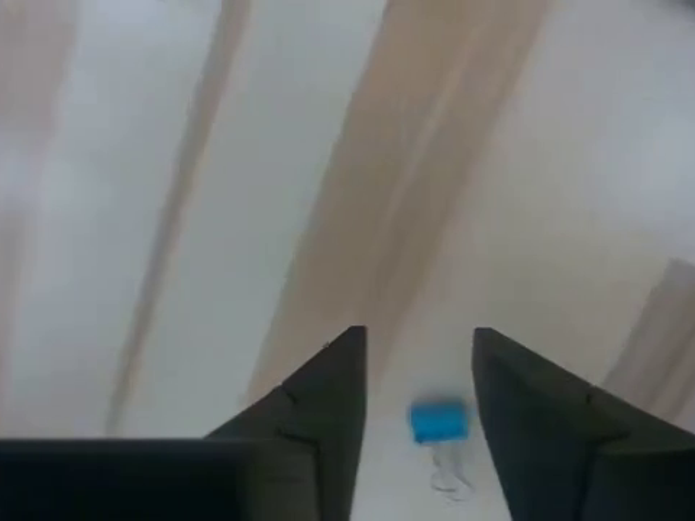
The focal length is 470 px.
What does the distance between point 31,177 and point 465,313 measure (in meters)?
0.14

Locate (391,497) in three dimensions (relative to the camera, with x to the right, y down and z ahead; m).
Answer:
(0.013, 0.071, 0.140)

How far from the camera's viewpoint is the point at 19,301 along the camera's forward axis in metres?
0.17

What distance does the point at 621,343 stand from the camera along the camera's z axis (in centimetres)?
11.5

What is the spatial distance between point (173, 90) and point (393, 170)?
2.71 inches

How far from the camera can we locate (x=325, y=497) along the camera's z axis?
62mm

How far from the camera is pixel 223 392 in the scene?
0.493 ft

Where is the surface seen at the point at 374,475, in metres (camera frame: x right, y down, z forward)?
(0.008, 0.065, 0.140)

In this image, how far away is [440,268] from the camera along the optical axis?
0.411 ft

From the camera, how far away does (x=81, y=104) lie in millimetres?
149

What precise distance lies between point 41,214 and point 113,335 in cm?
4.6

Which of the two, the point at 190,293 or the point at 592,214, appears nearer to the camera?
the point at 592,214

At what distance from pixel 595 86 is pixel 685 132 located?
2.3 cm

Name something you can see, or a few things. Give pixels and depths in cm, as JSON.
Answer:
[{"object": "small blue clip", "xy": [436, 421], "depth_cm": 13.0}]

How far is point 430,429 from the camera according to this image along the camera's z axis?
0.13 m

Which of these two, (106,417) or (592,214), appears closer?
(592,214)

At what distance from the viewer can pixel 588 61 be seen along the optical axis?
0.11 m

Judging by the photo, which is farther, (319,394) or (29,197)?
(29,197)
